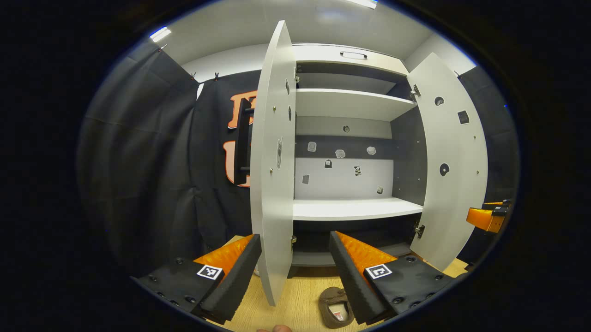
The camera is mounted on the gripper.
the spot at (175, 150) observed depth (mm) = 722
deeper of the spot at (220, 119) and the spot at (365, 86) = spot at (220, 119)
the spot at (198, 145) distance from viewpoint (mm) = 881
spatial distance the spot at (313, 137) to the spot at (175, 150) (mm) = 876
